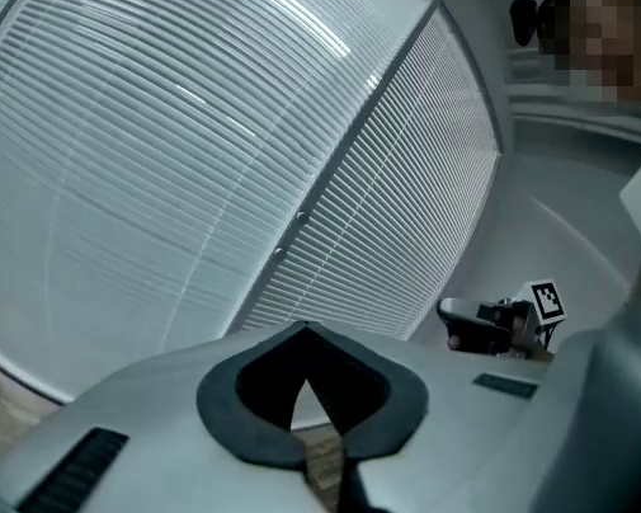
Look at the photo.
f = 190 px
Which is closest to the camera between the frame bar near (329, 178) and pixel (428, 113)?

The frame bar near (329, 178).

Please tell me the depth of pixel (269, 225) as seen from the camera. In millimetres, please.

473 millimetres.

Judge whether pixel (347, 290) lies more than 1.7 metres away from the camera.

Nope.

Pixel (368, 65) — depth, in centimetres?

39.4 centimetres.

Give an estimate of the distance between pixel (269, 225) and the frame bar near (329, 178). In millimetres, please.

199 millimetres.

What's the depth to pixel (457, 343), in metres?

0.245 metres.

